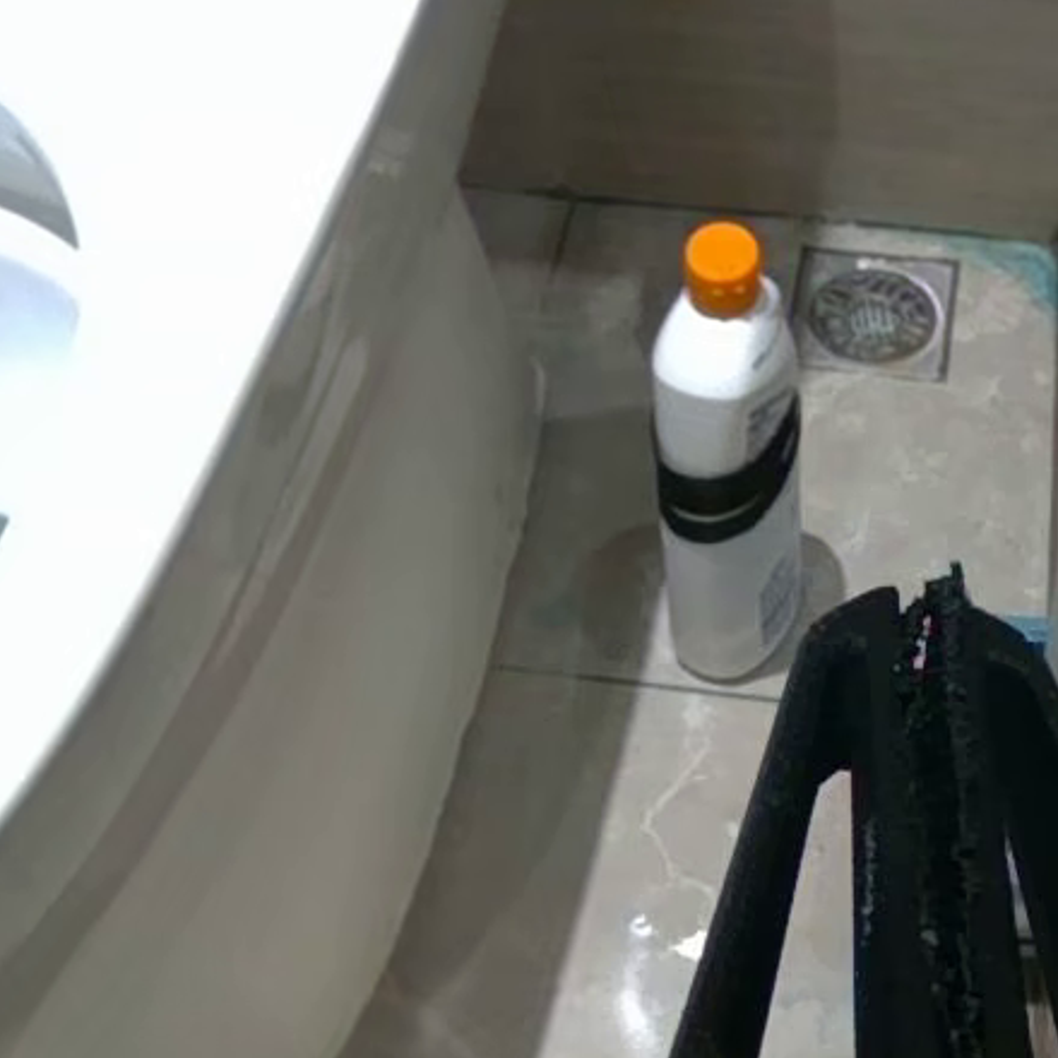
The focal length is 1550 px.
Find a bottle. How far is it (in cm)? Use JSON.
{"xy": [727, 352], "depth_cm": 64.4}
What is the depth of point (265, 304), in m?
0.430
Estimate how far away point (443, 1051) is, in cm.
73.7
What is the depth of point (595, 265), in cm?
98.5
